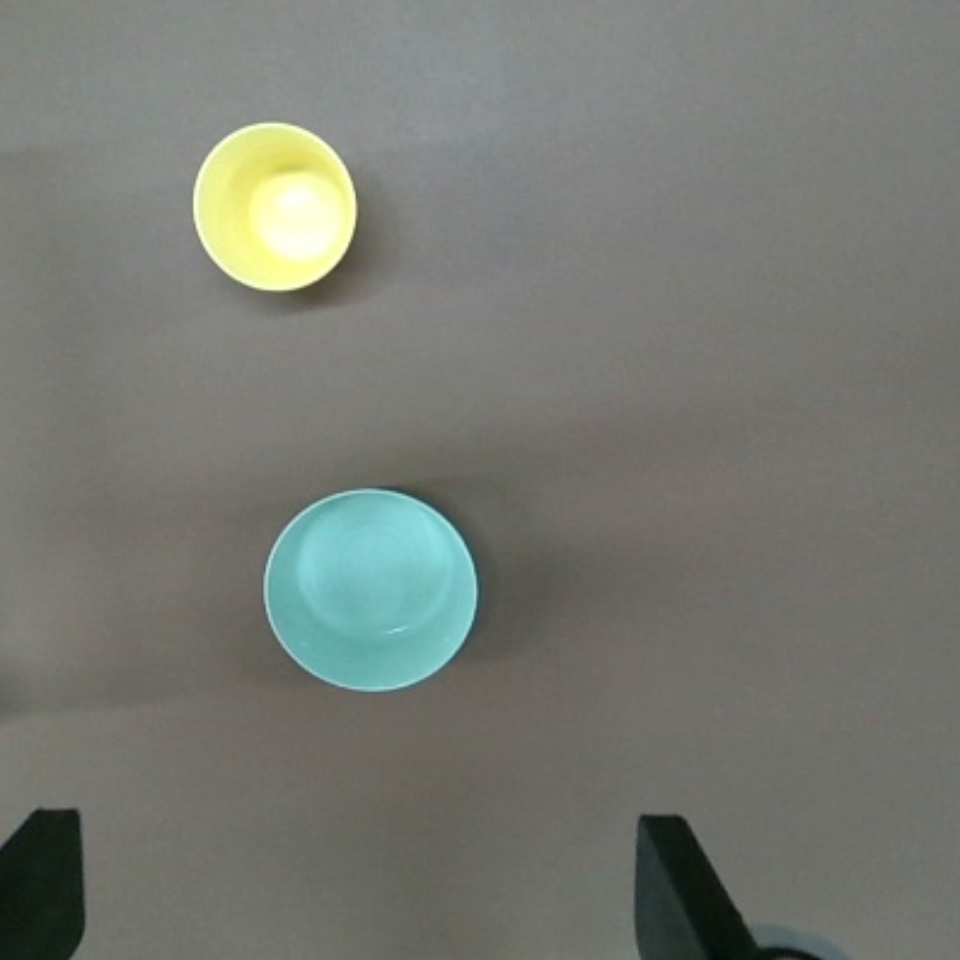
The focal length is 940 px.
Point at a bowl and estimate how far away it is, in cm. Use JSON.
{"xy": [371, 574], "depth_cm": 56.8}
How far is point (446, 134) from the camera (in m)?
0.508
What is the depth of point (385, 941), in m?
0.640
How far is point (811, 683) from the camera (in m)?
0.593
